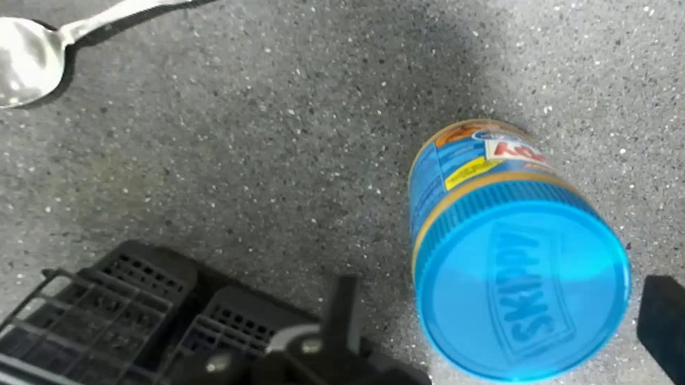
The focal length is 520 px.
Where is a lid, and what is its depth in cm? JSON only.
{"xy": [520, 270], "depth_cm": 17.0}
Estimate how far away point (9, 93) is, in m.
0.253
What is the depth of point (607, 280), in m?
0.170
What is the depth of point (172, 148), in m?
0.279
